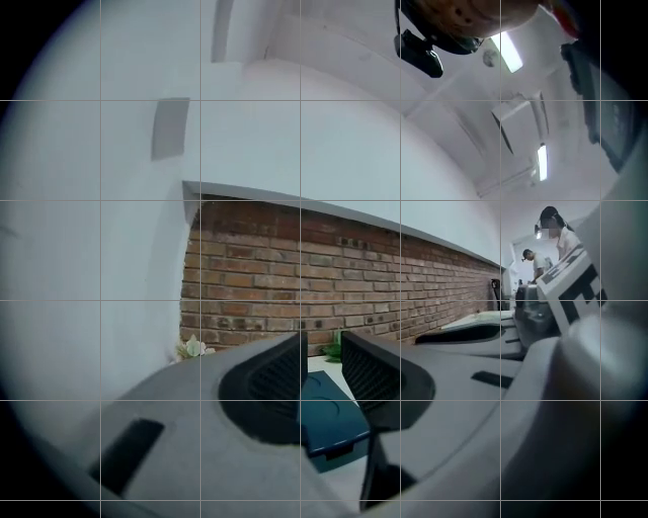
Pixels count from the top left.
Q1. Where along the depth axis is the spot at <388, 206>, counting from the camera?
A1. The range from the camera to the spot at <388, 206> is 30.7 inches.

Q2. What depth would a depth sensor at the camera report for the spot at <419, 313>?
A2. Judging by eye, the spot at <419, 313> is 35.9 inches from the camera.

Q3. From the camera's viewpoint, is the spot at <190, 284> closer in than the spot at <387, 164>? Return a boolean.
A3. true

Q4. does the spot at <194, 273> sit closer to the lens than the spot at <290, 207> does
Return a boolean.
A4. true

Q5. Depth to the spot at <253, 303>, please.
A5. Relative to the camera, the spot at <253, 303> sits at a depth of 22.5 inches.

